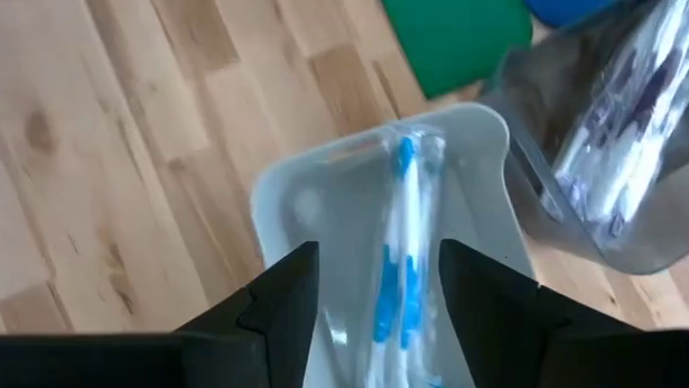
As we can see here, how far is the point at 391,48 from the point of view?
270 millimetres

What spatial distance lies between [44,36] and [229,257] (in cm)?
21.4

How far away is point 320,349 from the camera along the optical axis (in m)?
0.25

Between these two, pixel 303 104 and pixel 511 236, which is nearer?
pixel 511 236

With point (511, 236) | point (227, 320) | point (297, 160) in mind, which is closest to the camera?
point (227, 320)

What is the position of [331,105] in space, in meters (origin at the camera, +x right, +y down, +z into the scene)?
(-0.010, -0.065, 0.266)

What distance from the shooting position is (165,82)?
266mm

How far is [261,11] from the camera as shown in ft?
0.89

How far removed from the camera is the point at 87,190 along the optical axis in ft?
0.85

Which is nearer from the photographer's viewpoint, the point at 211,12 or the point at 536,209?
the point at 536,209

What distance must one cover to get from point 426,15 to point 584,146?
0.478 ft

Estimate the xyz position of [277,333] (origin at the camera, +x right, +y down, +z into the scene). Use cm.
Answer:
(-1.2, 2.4, 6.3)

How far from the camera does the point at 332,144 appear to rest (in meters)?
0.18

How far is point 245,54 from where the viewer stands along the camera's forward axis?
268 mm

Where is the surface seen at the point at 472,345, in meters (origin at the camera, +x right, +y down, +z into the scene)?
(0.030, 0.036, 0.084)

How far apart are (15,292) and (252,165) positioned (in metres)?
0.18

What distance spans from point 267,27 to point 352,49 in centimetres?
6.6

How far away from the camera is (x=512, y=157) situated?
0.685 feet

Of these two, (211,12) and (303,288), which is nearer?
(303,288)

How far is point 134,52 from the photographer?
0.878 ft

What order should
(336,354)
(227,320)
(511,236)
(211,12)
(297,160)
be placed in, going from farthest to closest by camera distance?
(211,12) > (336,354) > (511,236) > (297,160) > (227,320)

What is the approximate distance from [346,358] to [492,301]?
0.654 feet

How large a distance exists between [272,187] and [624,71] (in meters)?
0.23
